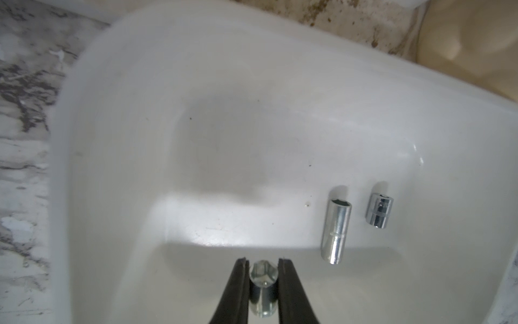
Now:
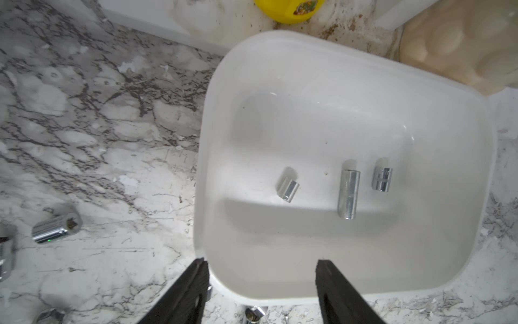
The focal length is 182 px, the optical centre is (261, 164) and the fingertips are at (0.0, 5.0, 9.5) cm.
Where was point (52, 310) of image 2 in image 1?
out of view
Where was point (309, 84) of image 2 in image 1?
[282, 89]
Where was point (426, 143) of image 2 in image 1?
[439, 168]
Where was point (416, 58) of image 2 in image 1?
[444, 53]
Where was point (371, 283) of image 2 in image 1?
out of view
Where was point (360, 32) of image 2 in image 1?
[366, 10]
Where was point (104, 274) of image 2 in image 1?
out of view
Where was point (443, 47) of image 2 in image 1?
[487, 42]
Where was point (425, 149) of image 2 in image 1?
[437, 176]
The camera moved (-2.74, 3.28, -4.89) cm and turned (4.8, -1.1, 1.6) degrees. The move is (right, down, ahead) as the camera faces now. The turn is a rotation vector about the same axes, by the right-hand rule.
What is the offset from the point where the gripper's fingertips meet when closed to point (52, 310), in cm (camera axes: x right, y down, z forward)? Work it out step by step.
In image 1: out of view, so can't triangulate
Depth: about 15.2 cm
Right of the camera: about -17.6 cm
Down from the camera: about 11.4 cm
Offset = (right, down, depth) - fingertips = (-17.6, 11.4, 15.2) - (0.0, 5.0, 9.5) = (-17.6, 6.4, 5.7) cm
Would the fingertips close on that exact spot? no
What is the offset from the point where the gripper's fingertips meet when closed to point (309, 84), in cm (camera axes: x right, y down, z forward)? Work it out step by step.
In image 1: (282, 89)
Lens distortion: small
With the camera's turn undone = (282, 89) rotated by (-4.8, 1.1, -1.6) degrees = (283, 106)
Shift in x = 283 - 309 = -26 px
Pixels from centre = 283 - 261 = 22 px
Depth = (focal length * move right - pixels from centre * move ahead) / shift = (182 * (-2.74) - 22 * (-4.89)) / (-26) = (-498.68 - (-107.58)) / (-26) = -391.1 / (-26) = 15.0 cm
Right of the camera: about 3.9 cm
Down from the camera: about -6.2 cm
Offset = (right, down, depth) - fingertips = (3.9, -6.2, 15.0) - (0.0, 5.0, 9.5) = (3.9, -11.2, 5.5) cm
Would the fingertips close on that exact spot? no
